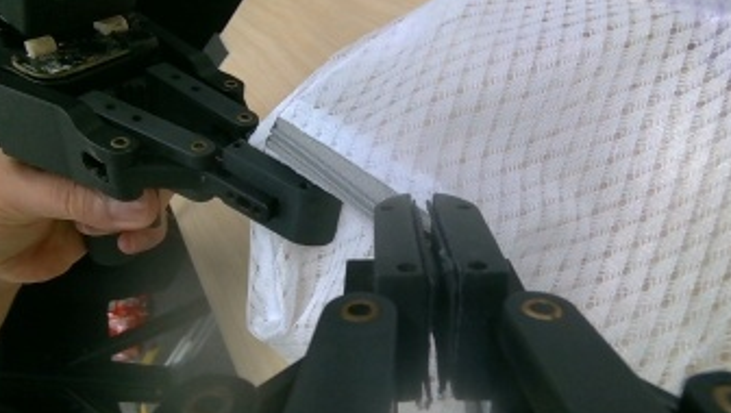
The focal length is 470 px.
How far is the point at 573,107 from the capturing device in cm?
15.3

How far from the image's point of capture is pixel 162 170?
5.63 inches

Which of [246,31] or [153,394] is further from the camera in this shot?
[153,394]

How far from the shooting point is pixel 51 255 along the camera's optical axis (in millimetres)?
205

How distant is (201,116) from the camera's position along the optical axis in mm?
170

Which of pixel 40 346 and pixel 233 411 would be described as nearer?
pixel 233 411

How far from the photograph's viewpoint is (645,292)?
129 mm

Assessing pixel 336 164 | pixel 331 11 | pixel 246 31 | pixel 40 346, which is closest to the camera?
pixel 336 164

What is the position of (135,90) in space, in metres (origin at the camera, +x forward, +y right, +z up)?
(0.172, -0.083, 0.042)

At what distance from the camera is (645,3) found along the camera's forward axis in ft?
0.495

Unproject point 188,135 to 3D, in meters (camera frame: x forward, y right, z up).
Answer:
(0.148, -0.055, 0.022)

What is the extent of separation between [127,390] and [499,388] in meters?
1.498

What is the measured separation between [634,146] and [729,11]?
4.6cm

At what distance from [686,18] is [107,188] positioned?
18.3cm

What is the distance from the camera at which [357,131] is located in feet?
0.435

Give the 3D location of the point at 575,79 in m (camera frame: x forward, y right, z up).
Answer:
(0.155, 0.070, 0.042)

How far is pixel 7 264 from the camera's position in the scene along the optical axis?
0.195 m

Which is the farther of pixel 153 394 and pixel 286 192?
pixel 153 394

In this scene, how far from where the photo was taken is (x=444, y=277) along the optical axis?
0.082 m

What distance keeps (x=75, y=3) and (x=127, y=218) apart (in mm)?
78

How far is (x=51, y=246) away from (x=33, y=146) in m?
0.072

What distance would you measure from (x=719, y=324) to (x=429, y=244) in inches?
3.22

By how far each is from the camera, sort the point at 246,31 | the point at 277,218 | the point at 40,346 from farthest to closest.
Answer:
the point at 40,346, the point at 246,31, the point at 277,218
